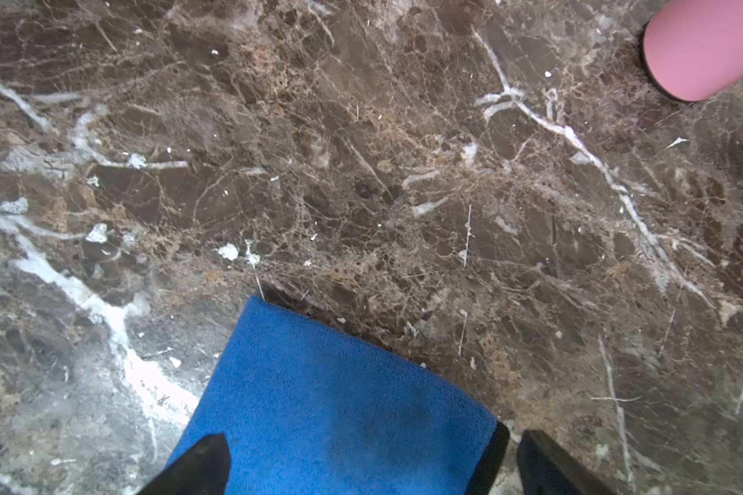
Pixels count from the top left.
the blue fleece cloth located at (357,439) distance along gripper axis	0.038 m.
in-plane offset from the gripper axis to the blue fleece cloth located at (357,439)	0.009 m left, then 0.046 m down.
